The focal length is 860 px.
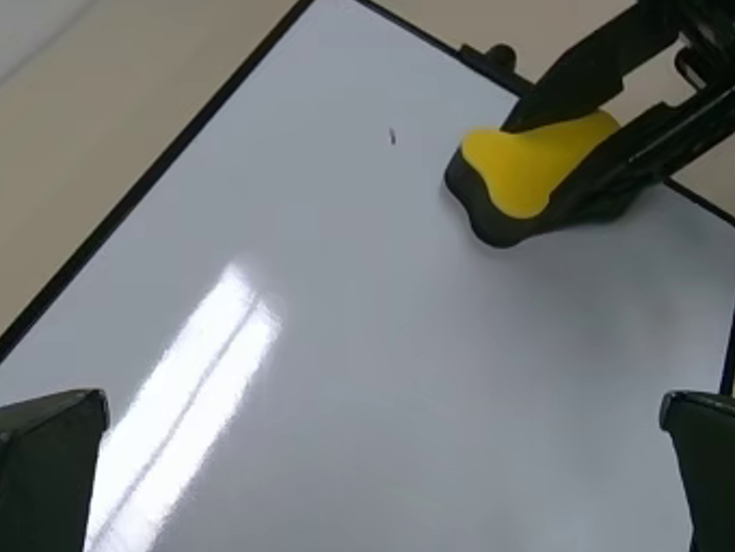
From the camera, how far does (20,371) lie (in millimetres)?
195

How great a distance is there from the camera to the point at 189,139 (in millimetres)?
250

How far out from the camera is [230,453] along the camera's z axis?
203 mm

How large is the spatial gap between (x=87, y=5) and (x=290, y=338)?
591 mm

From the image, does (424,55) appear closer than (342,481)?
No

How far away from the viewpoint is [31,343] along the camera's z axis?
200 mm

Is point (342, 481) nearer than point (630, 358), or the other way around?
point (342, 481)

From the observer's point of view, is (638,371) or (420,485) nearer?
(420,485)

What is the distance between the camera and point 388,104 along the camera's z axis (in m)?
0.289

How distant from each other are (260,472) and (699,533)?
0.125 m

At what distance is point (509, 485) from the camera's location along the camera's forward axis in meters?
0.226

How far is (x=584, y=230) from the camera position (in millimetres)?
294

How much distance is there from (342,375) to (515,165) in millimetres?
100

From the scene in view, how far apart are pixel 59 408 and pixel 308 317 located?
0.145 m

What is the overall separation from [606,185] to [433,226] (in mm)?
55

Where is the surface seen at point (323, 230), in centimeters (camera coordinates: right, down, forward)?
(-1.3, -1.3, 25.1)

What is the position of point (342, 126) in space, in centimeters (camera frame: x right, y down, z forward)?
(-0.8, -4.7, 27.5)

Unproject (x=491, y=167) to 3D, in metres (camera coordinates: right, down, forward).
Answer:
(0.040, -0.034, 0.280)

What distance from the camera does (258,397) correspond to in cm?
21.4

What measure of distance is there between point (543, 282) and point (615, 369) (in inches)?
1.36

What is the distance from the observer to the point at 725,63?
265 millimetres
